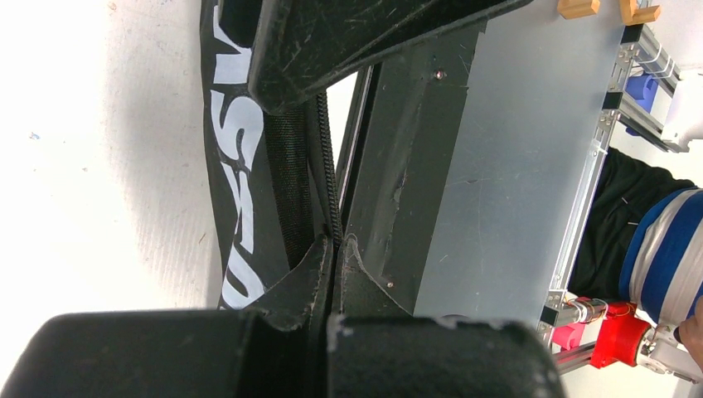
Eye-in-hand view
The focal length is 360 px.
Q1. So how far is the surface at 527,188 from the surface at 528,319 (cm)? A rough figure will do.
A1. About 27cm, straight-line.

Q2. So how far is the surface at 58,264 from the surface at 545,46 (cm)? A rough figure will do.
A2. About 60cm, straight-line.

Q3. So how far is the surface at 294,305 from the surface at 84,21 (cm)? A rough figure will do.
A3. About 24cm, straight-line.

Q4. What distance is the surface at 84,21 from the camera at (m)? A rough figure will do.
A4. 0.22m.

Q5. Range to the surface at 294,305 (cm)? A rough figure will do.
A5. Depth: 8cm.

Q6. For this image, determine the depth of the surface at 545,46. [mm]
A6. The camera is 501mm from the surface at 545,46.

